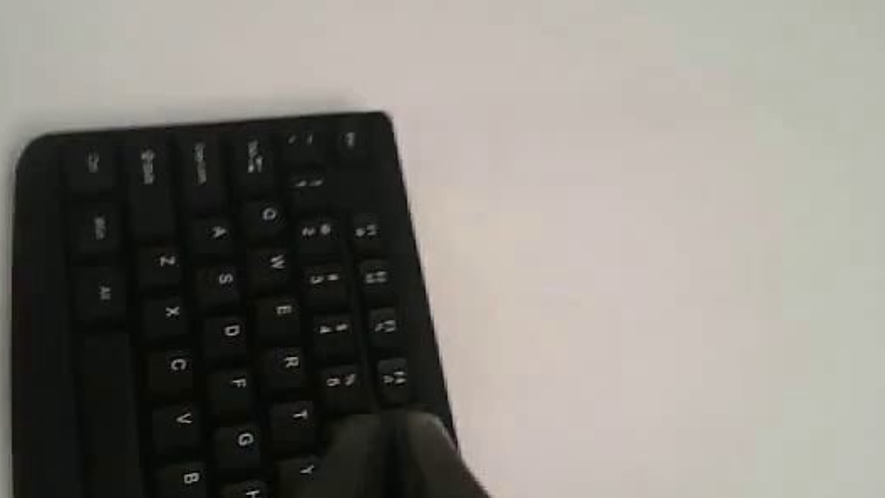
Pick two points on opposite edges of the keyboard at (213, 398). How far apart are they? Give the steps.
True span ≈ 14.7 cm
Edge pixels: (12, 413), (443, 383)
Apparent span = sqrt((443 - 12)^2 + (413 - 383)^2) = 432 px
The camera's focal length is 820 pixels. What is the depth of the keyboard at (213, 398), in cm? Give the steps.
Depth = focal length * true span / apparent span = 820 * 14.7 / 432 = 27.9 cm
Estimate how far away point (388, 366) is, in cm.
29.6
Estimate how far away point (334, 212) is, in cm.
31.6
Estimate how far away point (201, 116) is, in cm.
33.2
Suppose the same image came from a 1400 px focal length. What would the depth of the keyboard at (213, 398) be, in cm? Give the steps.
Depth = focal length * true span / apparent span = 1400 * 14.7 / 432 = 47.6 cm
